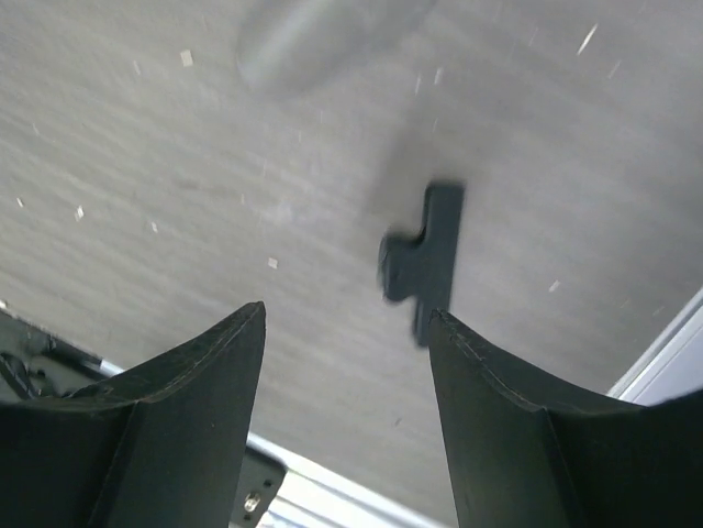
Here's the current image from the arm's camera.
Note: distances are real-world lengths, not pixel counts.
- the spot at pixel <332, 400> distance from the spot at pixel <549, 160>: 0.205m
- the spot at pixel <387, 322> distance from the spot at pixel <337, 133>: 0.120m
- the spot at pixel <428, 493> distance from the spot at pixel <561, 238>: 0.207m
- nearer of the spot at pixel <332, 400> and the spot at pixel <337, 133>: The spot at pixel <337, 133>
